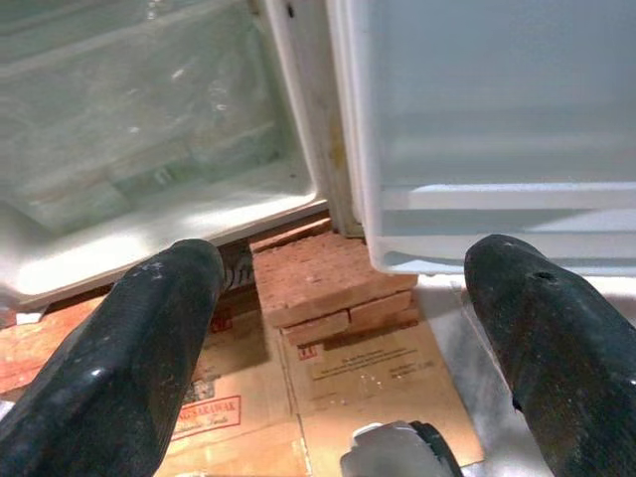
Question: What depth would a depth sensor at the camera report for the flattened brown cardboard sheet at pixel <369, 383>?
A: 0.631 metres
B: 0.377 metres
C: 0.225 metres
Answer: A: 0.631 metres

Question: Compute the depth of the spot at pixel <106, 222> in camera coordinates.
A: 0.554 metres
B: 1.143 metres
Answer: A: 0.554 metres

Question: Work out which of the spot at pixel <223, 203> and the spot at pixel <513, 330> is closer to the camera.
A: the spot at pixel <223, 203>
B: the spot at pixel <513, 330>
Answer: B: the spot at pixel <513, 330>

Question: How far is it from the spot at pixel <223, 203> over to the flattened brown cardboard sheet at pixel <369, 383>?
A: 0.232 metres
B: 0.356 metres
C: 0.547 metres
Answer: B: 0.356 metres

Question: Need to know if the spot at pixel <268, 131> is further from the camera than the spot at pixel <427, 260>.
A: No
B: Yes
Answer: B: Yes

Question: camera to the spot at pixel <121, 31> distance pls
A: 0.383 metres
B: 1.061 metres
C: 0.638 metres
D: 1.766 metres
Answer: A: 0.383 metres

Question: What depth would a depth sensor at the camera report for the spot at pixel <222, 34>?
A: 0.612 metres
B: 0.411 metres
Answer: B: 0.411 metres

